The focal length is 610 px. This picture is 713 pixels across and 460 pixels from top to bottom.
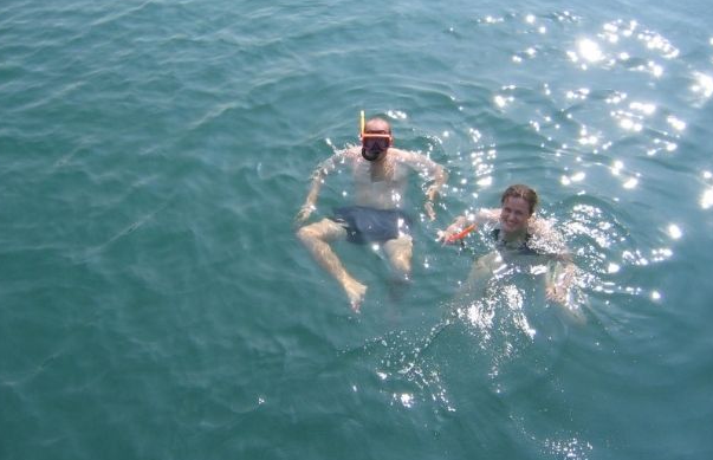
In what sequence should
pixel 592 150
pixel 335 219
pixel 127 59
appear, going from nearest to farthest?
1. pixel 335 219
2. pixel 592 150
3. pixel 127 59

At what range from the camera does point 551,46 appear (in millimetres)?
11246

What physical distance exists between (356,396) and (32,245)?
4.24 m

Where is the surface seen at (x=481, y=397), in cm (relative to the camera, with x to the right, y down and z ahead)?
(112, 150, 549)

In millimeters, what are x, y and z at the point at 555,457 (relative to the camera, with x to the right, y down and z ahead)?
(1637, 1870, 5069)

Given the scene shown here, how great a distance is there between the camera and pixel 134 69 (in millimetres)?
10381

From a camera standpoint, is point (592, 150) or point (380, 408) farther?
point (592, 150)

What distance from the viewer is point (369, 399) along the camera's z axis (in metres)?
5.49

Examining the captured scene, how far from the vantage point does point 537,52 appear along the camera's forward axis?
11.1m

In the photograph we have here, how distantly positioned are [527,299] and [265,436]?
3012 millimetres

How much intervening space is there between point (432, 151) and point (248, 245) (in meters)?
3.08

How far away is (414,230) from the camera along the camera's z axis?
7.37m

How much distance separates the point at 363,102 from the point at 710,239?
524cm

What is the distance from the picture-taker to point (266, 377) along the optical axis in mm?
5719

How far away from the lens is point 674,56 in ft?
36.3

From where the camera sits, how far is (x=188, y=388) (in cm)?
564

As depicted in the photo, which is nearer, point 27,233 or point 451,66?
point 27,233

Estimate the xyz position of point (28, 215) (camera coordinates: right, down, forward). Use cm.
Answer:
(-398, -17, 745)

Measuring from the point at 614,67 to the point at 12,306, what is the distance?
9.82 meters

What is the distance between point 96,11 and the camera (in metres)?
12.2

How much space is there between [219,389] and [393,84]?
6.34 m

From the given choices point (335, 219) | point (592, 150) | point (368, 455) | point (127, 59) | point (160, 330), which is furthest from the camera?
point (127, 59)

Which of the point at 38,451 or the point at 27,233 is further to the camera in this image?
the point at 27,233
